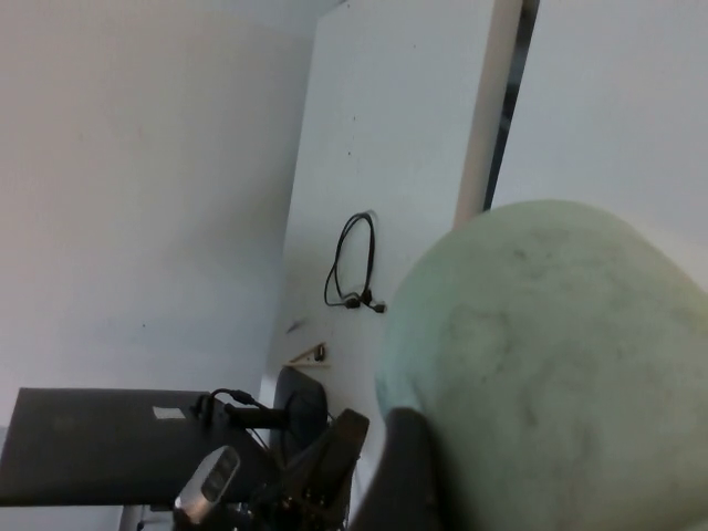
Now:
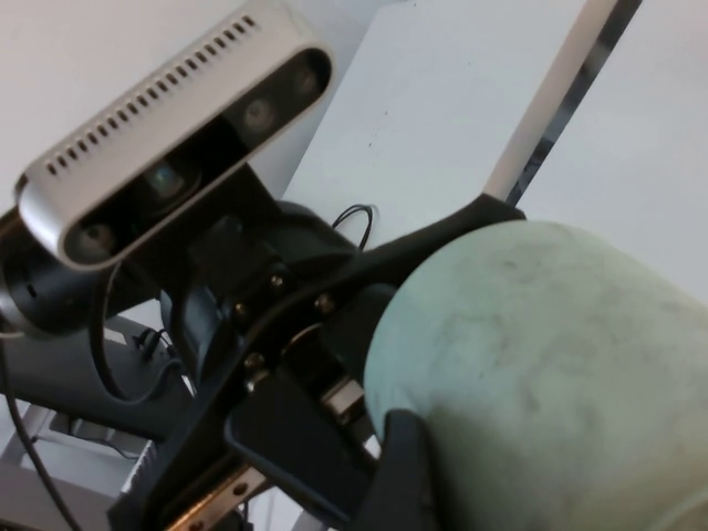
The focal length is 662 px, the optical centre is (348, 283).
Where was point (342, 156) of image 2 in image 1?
[328, 171]
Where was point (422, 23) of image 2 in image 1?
[361, 19]
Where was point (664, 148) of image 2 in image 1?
[621, 66]
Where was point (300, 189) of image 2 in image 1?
[301, 215]
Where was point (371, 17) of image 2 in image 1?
[314, 29]
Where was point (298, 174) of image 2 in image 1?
[295, 201]
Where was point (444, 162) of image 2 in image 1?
[421, 147]
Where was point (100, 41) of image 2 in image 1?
[71, 144]
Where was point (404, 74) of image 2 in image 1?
[360, 74]
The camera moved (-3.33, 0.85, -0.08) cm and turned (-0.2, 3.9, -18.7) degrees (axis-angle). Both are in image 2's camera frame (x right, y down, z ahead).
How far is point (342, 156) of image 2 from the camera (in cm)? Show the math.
In image 1: (328, 171)
Lens distortion: small
With the camera's turn undone = (328, 171) rotated by (0.2, -3.9, 18.7) degrees = (321, 161)
Parallax in x = 321 - 342 = -21 px
Pixels from centre = 321 - 348 = -27 px
Depth = (focal length × move right - pixels from centre × move ahead) / parallax = (662 × (-3.33) - (-27) × (-0.08)) / (-21) = (-2204.46 - 2.16) / (-21) = -2206.62 / (-21) = 105.1 cm
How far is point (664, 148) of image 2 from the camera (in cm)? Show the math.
In image 1: (621, 66)
Lens distortion: small
With the camera's turn undone = (621, 66) rotated by (0.2, -3.9, 18.7) degrees = (624, 159)
Parallax in x = 624 - 664 = -40 px
Pixels from centre = 624 - 348 = 276 px
Depth = (focal length × move right - pixels from centre × move ahead) / parallax = (662 × (-3.33) - 276 × (-0.08)) / (-40) = (-2204.46 - (-22.08)) / (-40) = -2182.38 / (-40) = 54.6 cm
